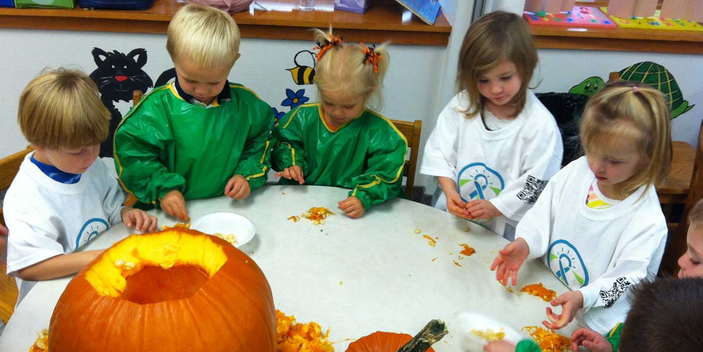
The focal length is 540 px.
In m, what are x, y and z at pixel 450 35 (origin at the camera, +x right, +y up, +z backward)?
(0.47, 0.67, -2.56)

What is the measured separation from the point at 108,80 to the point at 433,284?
2.01 metres

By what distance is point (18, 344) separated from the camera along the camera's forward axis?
1023mm

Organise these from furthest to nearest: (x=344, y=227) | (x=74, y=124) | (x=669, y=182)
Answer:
(x=669, y=182), (x=344, y=227), (x=74, y=124)

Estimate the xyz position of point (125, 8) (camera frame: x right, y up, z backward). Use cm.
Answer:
(-101, 75, -239)

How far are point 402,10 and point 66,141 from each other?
1.87 metres

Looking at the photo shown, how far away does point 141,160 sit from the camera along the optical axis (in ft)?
4.96

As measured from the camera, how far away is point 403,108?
110 inches

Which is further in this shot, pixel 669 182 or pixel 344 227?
pixel 669 182

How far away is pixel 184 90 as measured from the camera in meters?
1.51

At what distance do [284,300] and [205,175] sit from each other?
57 cm

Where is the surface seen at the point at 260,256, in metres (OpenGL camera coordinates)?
(-0.22, -0.19, -1.29)

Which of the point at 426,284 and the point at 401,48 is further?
the point at 401,48

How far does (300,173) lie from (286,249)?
37cm

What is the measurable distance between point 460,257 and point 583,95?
5.32 feet

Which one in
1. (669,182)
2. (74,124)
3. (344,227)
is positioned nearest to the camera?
(74,124)

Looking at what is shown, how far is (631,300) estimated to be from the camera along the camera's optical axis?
84 cm

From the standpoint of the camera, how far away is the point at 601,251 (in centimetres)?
135

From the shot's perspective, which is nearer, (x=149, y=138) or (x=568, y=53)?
(x=149, y=138)

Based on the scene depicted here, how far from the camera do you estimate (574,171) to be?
142 centimetres

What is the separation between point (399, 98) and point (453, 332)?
1.81 m

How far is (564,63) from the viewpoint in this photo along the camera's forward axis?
2590 millimetres

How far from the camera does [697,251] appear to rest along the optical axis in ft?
3.55
